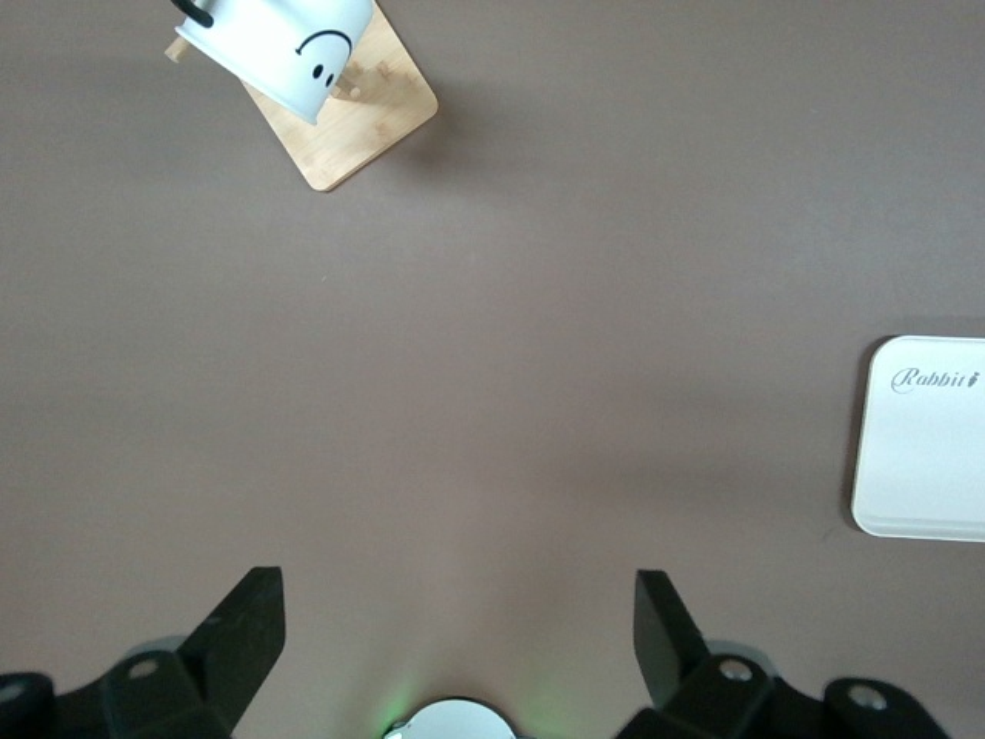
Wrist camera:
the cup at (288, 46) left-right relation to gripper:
left
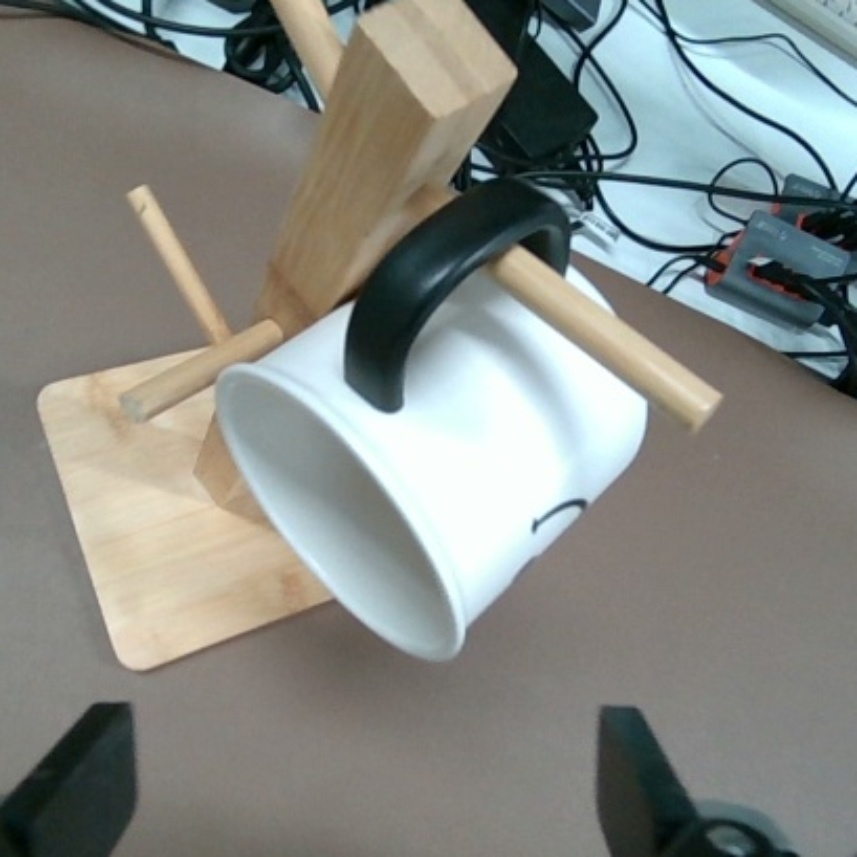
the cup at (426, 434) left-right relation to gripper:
right
